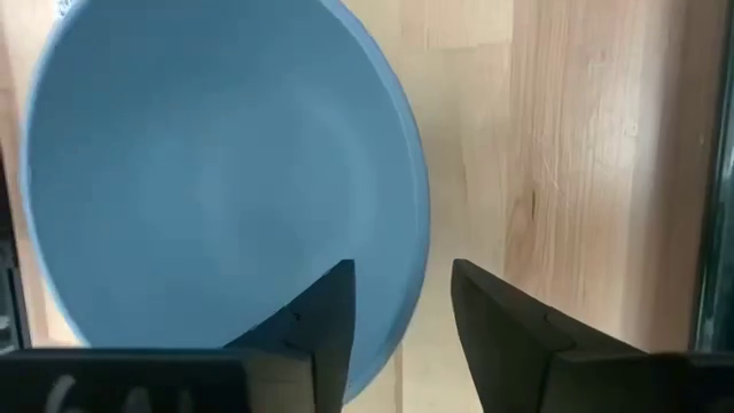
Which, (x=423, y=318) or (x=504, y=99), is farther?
(x=423, y=318)

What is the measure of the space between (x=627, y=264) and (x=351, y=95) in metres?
0.121

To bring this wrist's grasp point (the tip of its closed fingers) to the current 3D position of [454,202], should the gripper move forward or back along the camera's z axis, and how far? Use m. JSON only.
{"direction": "forward", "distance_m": 0.048}

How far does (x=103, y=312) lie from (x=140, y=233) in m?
0.032

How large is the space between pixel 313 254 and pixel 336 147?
0.159 ft

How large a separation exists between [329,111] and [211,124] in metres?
0.051

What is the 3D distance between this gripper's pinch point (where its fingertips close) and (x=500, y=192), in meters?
0.065

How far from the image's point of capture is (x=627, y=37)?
13.0cm

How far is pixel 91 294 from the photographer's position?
0.138m

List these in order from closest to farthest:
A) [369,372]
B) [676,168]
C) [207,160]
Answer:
[369,372], [676,168], [207,160]

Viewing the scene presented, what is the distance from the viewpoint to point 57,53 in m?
0.116

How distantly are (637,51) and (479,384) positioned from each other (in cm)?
12.6

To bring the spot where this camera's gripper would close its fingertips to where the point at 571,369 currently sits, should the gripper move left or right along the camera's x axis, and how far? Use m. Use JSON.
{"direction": "right", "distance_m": 0.019}

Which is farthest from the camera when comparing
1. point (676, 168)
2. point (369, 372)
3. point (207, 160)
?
point (207, 160)

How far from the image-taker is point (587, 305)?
0.146m

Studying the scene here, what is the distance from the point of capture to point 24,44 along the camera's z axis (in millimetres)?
226

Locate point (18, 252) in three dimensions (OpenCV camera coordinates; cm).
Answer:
(-24.4, 3.0, 25.7)

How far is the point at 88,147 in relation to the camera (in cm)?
13.5

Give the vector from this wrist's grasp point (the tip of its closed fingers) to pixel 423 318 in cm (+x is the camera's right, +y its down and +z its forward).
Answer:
(1.4, 3.1, 5.9)

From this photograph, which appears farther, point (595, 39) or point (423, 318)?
point (423, 318)

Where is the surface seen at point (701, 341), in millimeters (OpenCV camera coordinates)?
(109, 43, 121)

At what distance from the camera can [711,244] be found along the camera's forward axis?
0.117 meters

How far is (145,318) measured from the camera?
0.143 meters

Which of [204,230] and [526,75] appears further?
[204,230]

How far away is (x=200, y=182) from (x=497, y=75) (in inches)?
5.17

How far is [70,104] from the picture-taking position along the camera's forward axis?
0.414 feet

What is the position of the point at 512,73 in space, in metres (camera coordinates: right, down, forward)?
(0.055, -0.052, 0.143)
